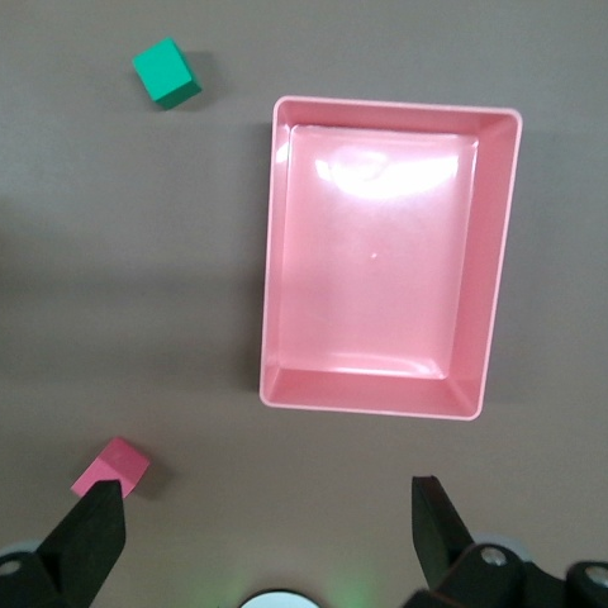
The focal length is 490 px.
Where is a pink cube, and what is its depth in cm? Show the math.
Position in the image: (122, 462)
Edge pixels: (94, 461), (130, 491)
Size in the image = √((130 - 94)² + (491 - 461)²) = 47 px
True size ≈ 5.9 cm
Depth = focal length × true size / size in the image = 490 × 5.9 / 47 = 61.5 cm
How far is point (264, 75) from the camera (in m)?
0.56
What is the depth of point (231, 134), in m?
0.58
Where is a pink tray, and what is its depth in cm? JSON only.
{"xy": [392, 193], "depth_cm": 58.7}
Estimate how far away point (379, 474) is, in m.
0.66
